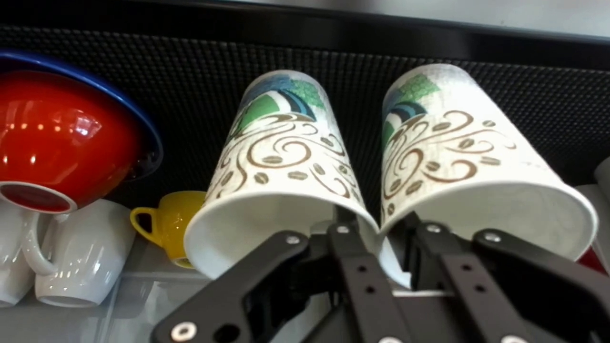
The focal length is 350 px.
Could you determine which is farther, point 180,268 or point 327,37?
point 180,268

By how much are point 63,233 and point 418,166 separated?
365 millimetres

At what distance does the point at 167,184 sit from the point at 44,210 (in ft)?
0.358

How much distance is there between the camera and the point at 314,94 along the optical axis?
0.199m

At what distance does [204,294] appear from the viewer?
0.308 feet

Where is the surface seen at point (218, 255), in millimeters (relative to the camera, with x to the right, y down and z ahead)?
(-43, 39, 169)

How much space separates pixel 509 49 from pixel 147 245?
41.2 cm

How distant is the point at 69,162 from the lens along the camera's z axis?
0.692ft

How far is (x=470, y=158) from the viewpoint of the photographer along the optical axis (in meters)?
0.131

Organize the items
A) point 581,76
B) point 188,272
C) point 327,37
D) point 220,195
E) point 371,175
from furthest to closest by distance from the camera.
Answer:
point 188,272
point 371,175
point 581,76
point 327,37
point 220,195

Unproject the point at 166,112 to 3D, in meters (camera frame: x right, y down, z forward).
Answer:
(-0.099, -0.044, 0.246)

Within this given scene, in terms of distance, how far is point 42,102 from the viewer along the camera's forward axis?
0.203 meters

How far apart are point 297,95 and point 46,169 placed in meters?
0.154

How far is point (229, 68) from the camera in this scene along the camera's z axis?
0.212m

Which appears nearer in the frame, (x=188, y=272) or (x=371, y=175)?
(x=371, y=175)

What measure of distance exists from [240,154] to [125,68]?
0.386 feet

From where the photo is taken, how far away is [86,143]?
0.705ft

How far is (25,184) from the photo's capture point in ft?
0.666

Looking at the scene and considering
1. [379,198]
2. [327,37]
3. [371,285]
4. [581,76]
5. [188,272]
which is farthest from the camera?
[188,272]

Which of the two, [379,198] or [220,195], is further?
[379,198]

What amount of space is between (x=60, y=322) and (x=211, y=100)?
332mm

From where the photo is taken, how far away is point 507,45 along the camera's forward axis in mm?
199

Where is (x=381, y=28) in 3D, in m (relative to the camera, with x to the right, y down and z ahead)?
(0.041, -0.079, 0.190)
